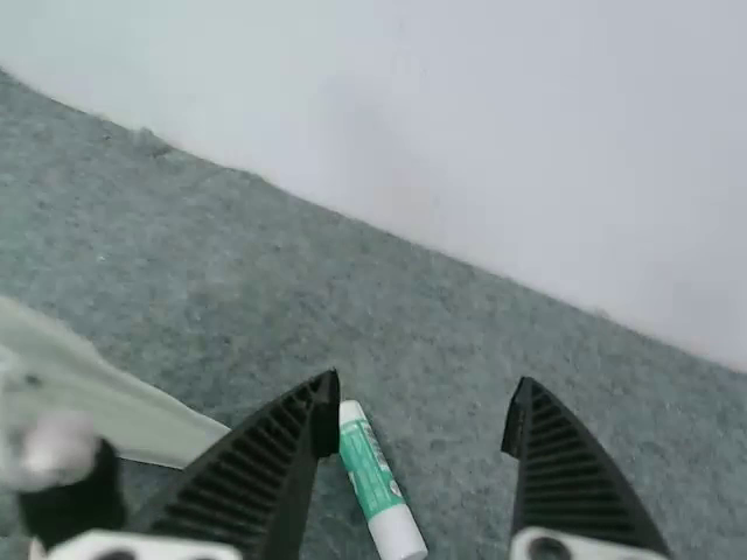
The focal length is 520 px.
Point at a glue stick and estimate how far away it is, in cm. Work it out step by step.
Location: (374, 476)
Edges: (355, 492), (392, 476)
Span in pixels = √((392 - 355)² + (492 - 476)²) = 40 px
Actual span ≈ 1.9 cm
Depth = focal length × actual span / span in pixels = 520 × 1.9 / 40 = 24.7 cm
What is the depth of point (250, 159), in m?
0.432
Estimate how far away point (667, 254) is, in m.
0.334
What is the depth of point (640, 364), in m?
0.345
